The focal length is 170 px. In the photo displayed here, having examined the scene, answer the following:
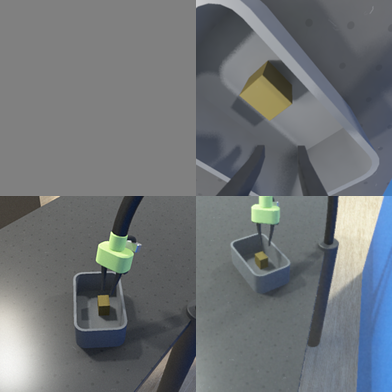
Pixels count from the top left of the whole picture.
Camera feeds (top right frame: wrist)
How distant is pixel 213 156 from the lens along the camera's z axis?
18.3 centimetres

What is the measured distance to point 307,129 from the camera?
255mm

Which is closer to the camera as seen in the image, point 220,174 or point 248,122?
point 220,174

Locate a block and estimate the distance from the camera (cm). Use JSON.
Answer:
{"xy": [268, 91], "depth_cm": 16.9}

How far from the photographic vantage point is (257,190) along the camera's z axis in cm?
20.3

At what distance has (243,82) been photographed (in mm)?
215

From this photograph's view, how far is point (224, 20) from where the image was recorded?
0.588 feet

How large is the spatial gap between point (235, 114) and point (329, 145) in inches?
5.69

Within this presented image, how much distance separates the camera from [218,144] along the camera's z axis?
0.20 m

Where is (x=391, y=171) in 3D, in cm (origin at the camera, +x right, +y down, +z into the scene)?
(18.3, 13.7, 31.3)

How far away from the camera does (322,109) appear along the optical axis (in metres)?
0.24

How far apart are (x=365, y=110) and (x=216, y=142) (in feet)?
0.67

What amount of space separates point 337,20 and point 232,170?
205 millimetres

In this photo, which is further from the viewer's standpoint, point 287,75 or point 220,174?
point 287,75

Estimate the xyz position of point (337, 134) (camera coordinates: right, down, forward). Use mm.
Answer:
(66, 55, 253)

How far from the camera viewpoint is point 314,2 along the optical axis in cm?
17.5

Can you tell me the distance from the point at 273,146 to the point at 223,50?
0.531 feet

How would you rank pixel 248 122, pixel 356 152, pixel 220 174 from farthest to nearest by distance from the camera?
pixel 248 122 > pixel 356 152 > pixel 220 174

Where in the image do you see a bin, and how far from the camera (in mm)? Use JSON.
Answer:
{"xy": [232, 127], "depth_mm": 233}
